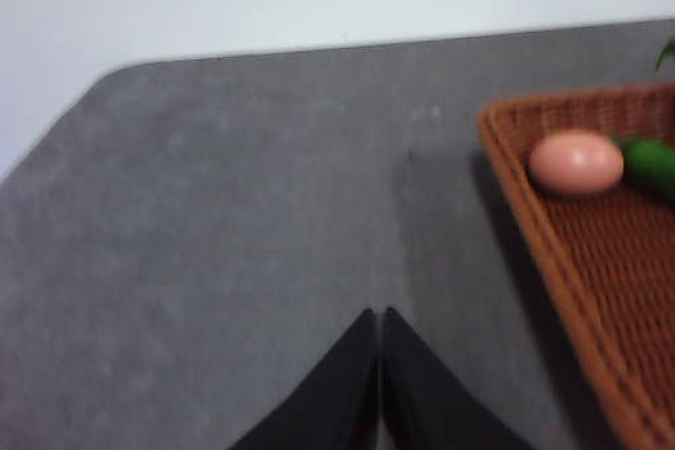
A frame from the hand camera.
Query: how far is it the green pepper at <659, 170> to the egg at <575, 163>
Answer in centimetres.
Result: 5.1
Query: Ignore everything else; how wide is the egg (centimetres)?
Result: 5.8
